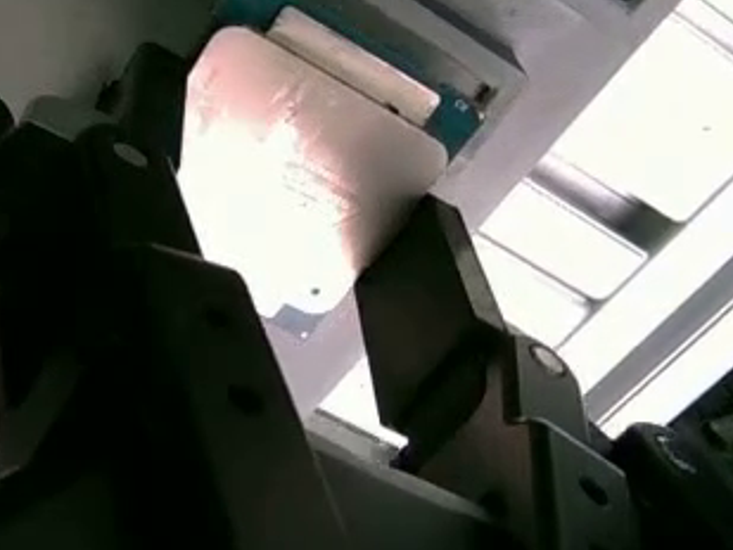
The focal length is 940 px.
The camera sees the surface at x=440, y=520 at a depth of nine centimetres.
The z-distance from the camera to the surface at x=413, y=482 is ten centimetres.
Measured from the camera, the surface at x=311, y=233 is sixteen centimetres away.
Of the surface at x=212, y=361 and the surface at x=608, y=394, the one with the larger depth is the surface at x=608, y=394.
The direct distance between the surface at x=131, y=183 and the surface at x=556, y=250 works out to twelve centimetres.
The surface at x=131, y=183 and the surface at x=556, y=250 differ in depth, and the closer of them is the surface at x=131, y=183.
